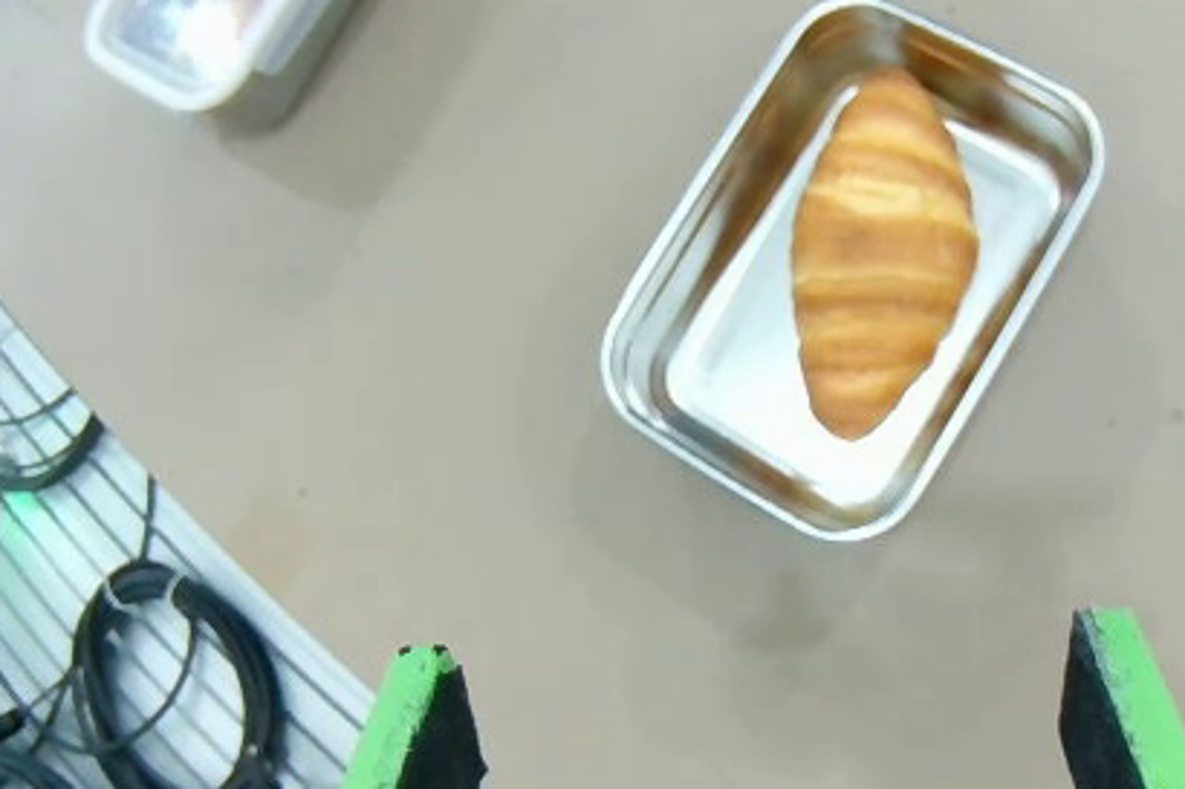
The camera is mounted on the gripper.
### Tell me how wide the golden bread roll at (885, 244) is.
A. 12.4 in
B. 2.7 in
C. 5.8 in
B. 2.7 in

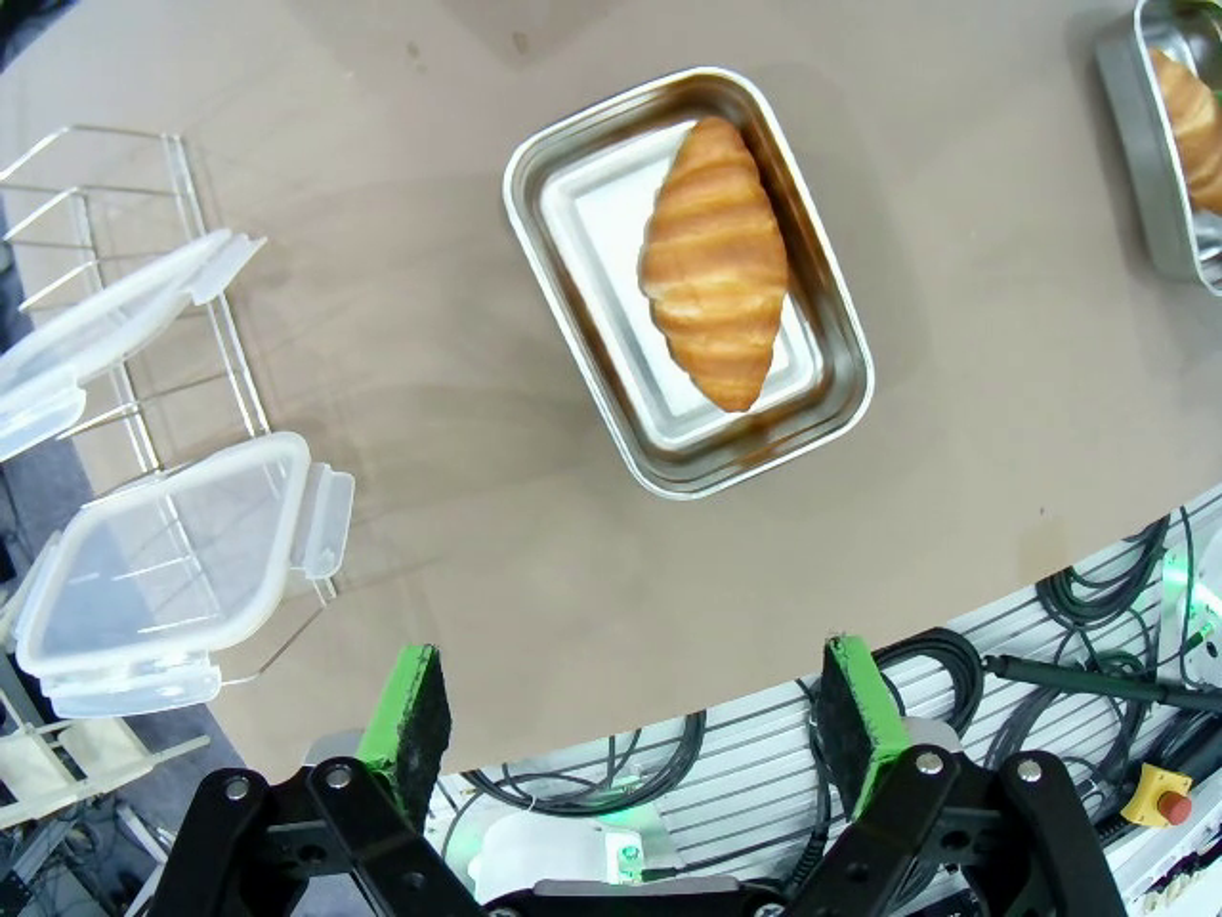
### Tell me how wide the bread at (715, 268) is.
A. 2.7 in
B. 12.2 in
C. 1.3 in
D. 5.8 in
A. 2.7 in

